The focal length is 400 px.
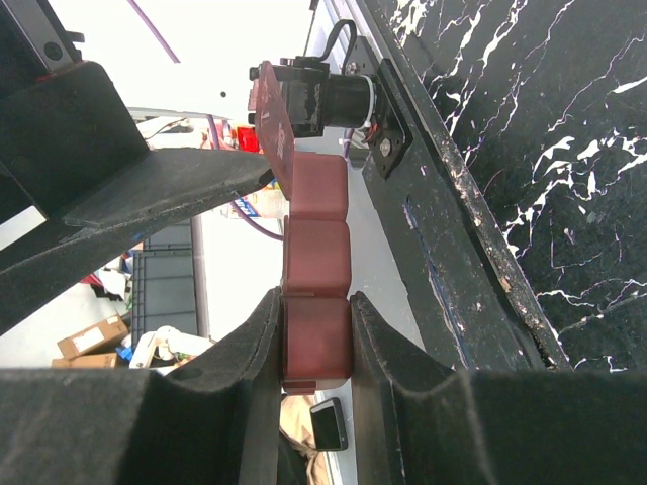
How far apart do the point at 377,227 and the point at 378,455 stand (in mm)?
442

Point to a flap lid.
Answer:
(269, 119)

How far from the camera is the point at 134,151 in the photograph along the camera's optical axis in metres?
0.164

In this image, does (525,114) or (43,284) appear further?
(525,114)

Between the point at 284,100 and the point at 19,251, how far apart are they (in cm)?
32.0

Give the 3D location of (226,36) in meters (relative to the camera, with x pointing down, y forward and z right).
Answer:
(-0.371, 0.696, -0.172)

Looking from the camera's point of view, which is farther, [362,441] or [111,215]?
[111,215]

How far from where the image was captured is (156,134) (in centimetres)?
134.1

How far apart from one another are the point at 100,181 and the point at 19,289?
4.9cm

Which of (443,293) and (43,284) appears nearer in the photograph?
(43,284)

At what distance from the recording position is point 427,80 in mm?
391

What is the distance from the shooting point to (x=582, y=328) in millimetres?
247

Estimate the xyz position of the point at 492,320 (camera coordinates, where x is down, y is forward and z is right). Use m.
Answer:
(0.061, 0.326, 0.140)

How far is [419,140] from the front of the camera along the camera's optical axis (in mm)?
416

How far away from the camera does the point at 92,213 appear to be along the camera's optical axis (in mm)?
133

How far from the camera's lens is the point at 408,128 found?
1.411 ft

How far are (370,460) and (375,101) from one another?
0.448 m

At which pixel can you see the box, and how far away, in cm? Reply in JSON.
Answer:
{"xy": [316, 253], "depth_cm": 13.2}

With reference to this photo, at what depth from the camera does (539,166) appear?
0.272 m
